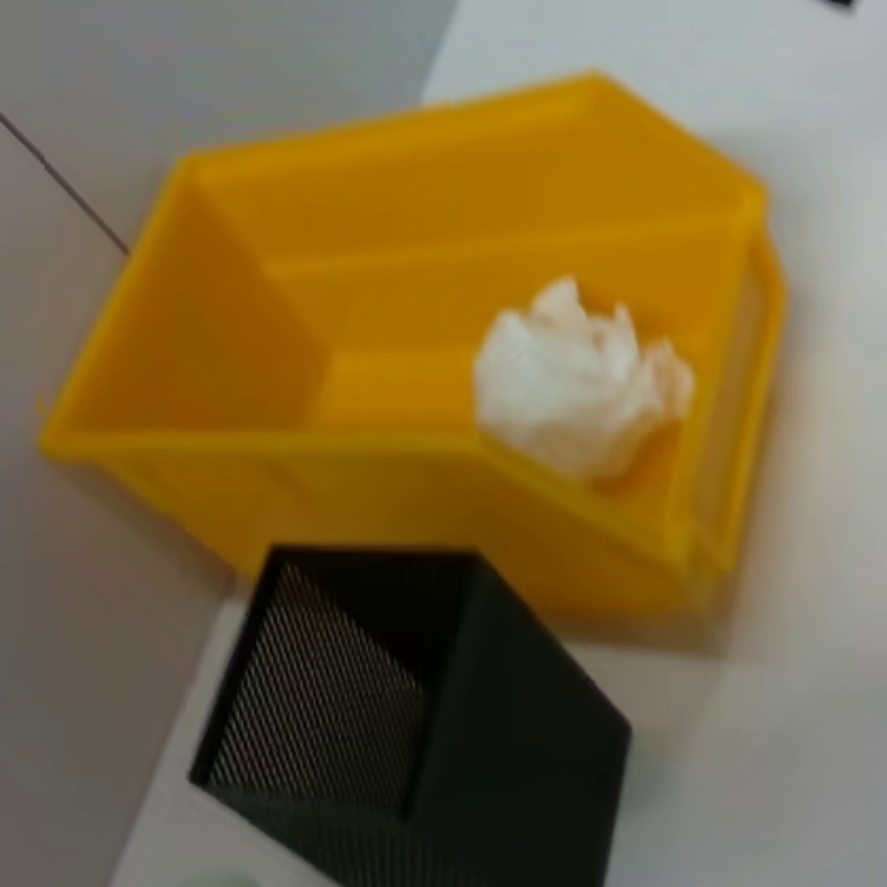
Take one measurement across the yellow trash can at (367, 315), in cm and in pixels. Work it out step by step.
Real span ≈ 23.4 cm
Edge pixels: (119, 276), (769, 378)
Span in the image = √((769 − 119)² + (378 − 276)²) = 658 px
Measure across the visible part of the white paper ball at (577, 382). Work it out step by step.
Real span ≈ 6.7 cm
Edge pixels: (489, 328), (655, 431)
Span in the image = √((655 − 489)² + (431 − 328)²) = 195 px
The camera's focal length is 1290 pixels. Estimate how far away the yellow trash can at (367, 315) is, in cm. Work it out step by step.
Depth = focal length × real span / span in the image = 1290 × 23.4 / 658 = 45.9 cm
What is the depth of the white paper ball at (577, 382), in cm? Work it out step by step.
Depth = focal length × real span / span in the image = 1290 × 6.7 / 195 = 44.3 cm
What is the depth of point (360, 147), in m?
0.463
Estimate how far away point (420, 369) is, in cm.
54.4
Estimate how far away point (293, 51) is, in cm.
58.9
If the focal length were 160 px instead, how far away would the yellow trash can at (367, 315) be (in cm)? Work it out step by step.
Depth = focal length × real span / span in the image = 160 × 23.4 / 658 = 5.7 cm
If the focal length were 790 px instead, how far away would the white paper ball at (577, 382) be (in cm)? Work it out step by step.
Depth = focal length × real span / span in the image = 790 × 6.7 / 195 = 27.1 cm
